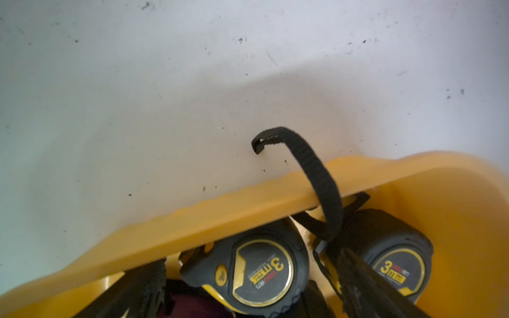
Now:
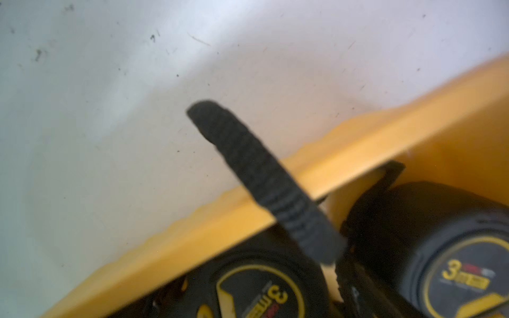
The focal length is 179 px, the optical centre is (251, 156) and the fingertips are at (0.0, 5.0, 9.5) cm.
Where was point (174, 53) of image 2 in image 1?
[251, 58]
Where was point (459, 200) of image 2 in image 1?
[397, 223]
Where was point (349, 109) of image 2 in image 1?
[348, 150]
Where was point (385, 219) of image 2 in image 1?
[351, 228]
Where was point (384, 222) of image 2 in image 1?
[351, 230]
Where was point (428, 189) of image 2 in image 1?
[381, 216]
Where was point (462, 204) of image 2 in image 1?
[399, 226]
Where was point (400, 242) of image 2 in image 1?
[360, 244]
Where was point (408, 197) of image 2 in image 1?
[368, 217]
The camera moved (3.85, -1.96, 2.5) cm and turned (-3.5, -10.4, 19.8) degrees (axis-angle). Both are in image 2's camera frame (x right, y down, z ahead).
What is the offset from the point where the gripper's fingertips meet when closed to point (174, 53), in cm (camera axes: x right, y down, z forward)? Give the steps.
Match in image 1: (251, 58)
Lens distortion: small
Corrected for the turn = (251, 58) rotated by (3.5, 10.4, -19.8) degrees = (247, 44)
Parallax in x = 247 − 174 = 73 px
Pixels from centre = 247 − 251 = -4 px
Depth = (focal length × move right − pixels from centre × move ahead) / parallax = (179 × 3.85 − (-4) × 2.5) / 73 = (689.15 − (-10)) / 73 = 699.15 / 73 = 9.6 cm
Right of the camera ≈ -4.1 cm
Down from the camera ≈ -5.2 cm
From the fingertips = (right, down, depth) − fingertips = (-4.1, -5.2, 9.6) − (0.0, 5.0, 9.5) = (-4.1, -10.2, 0.1) cm
Between the fingers? no
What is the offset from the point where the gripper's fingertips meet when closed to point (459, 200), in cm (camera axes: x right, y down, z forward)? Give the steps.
Match in image 1: (397, 223)
Lens distortion: small, but non-square pixels can throw off triangulation
Estimated depth ≈ 7.8 cm
Right of the camera = (x − centre x) × depth / focal length = (459 − 251) × 7.8 / 179 = 9.1 cm
Down from the camera = (y − centre y) × depth / focal length = (200 − 156) × 7.8 / 179 = 1.9 cm
From the fingertips = (right, down, depth) − fingertips = (9.1, 1.9, 7.8) − (0.0, 5.0, 9.5) = (9.1, -3.1, -1.7) cm
Between the fingers? no
